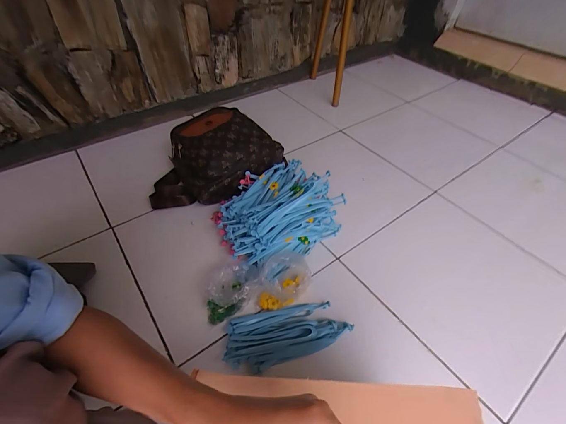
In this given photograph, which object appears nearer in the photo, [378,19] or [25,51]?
[25,51]

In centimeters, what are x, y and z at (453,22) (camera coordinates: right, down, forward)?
(76.8, -85.6, 131.4)

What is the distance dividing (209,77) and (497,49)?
3.886ft

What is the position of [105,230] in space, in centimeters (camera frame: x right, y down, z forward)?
(-43.2, 4.5, 70.6)

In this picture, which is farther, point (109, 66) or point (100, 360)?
point (109, 66)

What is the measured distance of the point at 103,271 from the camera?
63.8 cm

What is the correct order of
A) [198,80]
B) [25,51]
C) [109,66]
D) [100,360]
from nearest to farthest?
[100,360], [25,51], [109,66], [198,80]

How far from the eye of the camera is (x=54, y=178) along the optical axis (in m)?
0.816

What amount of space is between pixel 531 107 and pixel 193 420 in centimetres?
151.0

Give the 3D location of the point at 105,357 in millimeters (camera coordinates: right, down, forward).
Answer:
(-150, 123, 246)

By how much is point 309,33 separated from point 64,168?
0.973 metres

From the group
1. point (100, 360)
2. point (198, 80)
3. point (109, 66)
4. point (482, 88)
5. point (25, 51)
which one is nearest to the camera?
point (100, 360)

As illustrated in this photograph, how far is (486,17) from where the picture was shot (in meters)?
1.193

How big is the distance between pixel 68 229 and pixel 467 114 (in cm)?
146.8

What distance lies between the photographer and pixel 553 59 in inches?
44.48

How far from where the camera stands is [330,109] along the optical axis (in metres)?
1.102

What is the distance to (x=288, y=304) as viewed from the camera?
59.6 centimetres

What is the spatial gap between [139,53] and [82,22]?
14.6 cm

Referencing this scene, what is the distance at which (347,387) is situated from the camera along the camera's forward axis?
0.958ft

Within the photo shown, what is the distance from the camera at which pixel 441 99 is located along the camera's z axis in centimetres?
122.3

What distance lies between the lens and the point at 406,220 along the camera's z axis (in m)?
0.755

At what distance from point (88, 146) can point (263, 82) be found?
2.135 ft

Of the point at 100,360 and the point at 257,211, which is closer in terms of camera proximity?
the point at 100,360
